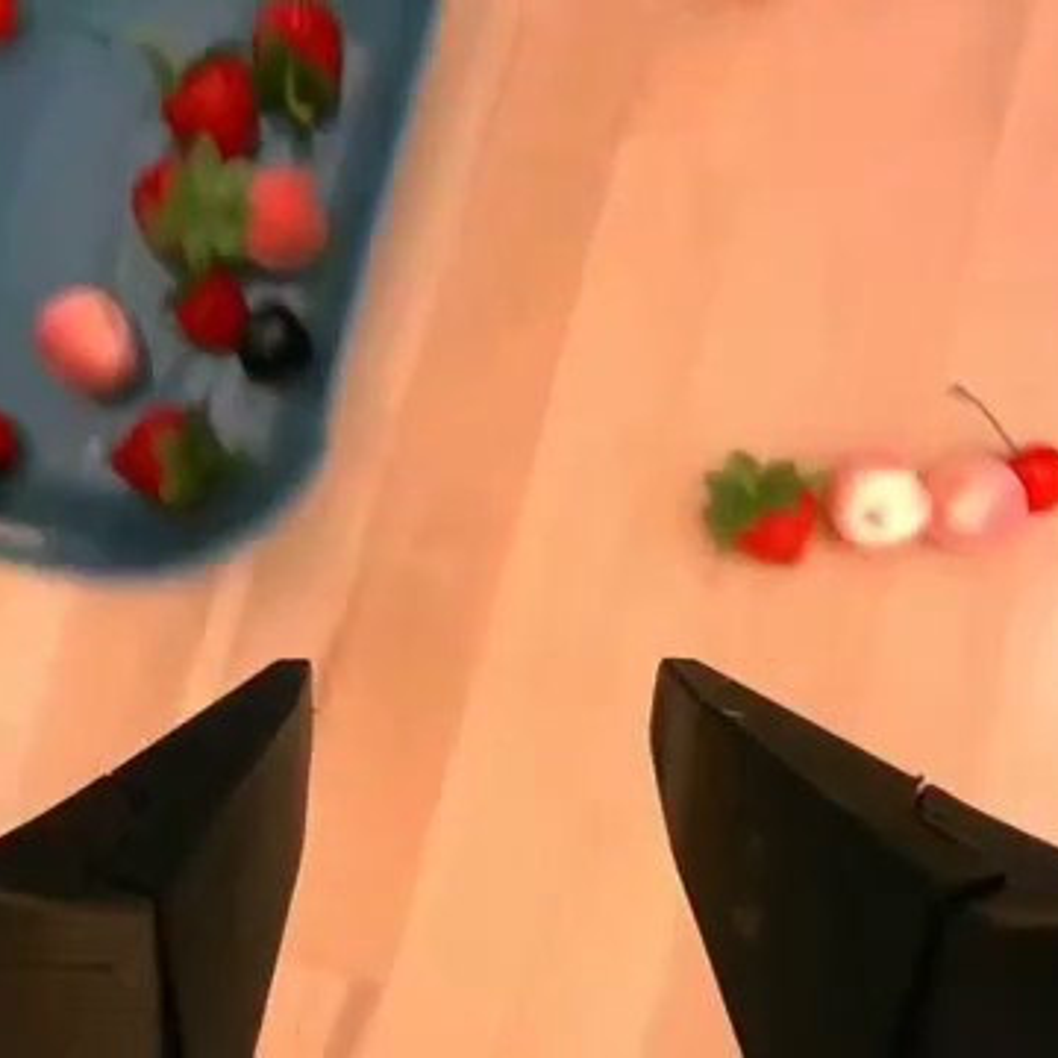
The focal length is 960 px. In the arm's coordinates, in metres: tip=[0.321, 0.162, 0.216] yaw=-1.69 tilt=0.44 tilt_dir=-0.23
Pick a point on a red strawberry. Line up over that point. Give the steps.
Red strawberry: at (213, 310)
Where the gripper would land: (400, 647)
Offset right in the picture ~ -0.064 m
Offset up in the picture ~ 0.112 m
Picture right, in the arm's axes = (cos(yaw), sin(yaw)) = (cos(-1.69), sin(-1.69)) = (-0.119, -0.993)
Picture up, in the arm's axes = (-sin(yaw), cos(yaw)) = (0.993, -0.119)
Move = offset right * picture right + offset up * picture up = -0.064 * (-0.119, -0.993) + 0.112 * (0.993, -0.119) = (0.119, 0.050) m
Target = tip + move = (0.321, 0.162) + (0.119, 0.050) = (0.440, 0.212) m
Length of the move = sqrt(0.119**2 + 0.050**2) = 0.129 m
Already lined up (within 0.02 m)? 0.129 >= 0.02, so no
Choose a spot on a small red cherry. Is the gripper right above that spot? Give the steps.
Small red cherry: at (1035, 459)
Where the gripper would land: (400, 647)
Offset right in the picture ~ 0.224 m
Offset up in the picture ~ 0.066 m
Picture right, in the arm's axes = (cos(yaw), sin(yaw)) = (cos(-1.69), sin(-1.69)) = (-0.119, -0.993)
Picture up, in the arm's axes = (-sin(yaw), cos(yaw)) = (0.993, -0.119)
Move = offset right * picture right + offset up * picture up = 0.224 * (-0.119, -0.993) + 0.066 * (0.993, -0.119) = (0.039, -0.230) m
Target = tip + move = (0.321, 0.162) + (0.039, -0.230) = (0.360, -0.068) m
Length of the move = sqrt(0.039**2 + (-0.230)**2) = 0.233 m
Lined up (within 0.02 m)? 0.233 >= 0.02, so no
